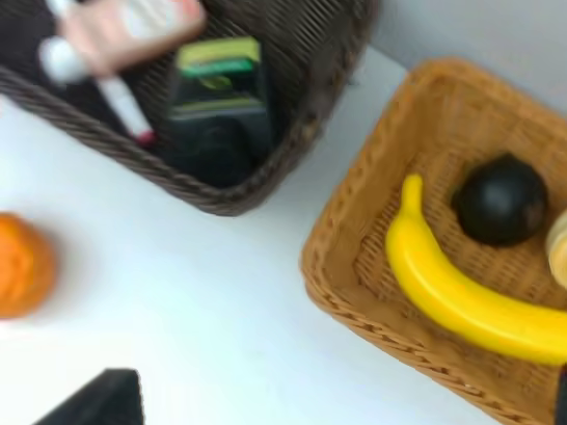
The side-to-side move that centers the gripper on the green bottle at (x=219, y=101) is 7.6 centimeters to the left.
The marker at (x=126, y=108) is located 37.6 centimeters from the end effector's fingertips.
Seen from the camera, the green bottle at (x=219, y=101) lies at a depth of 41.1 centimeters.
